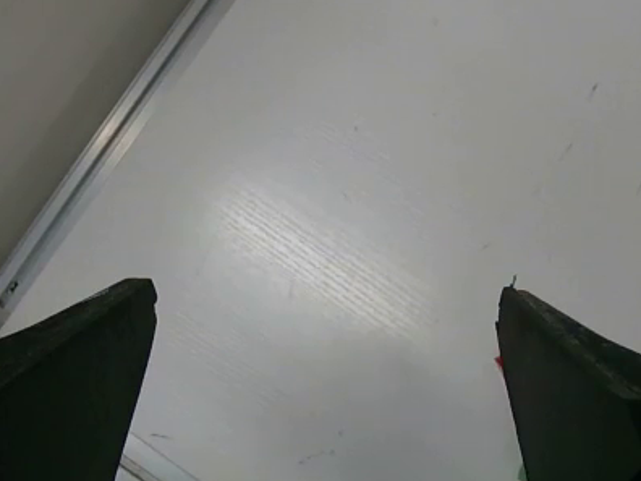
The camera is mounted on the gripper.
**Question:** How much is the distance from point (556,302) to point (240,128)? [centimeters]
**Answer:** About 28.8 cm apart.

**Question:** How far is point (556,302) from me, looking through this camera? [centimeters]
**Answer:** It's roughly 48.7 cm from the lens.

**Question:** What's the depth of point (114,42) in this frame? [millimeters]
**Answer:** About 531 mm from the camera.

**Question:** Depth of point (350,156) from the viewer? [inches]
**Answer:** Roughly 20.3 in.

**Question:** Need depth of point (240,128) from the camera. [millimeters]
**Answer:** It's roughly 526 mm from the lens.

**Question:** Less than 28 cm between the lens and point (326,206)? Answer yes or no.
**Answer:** No.

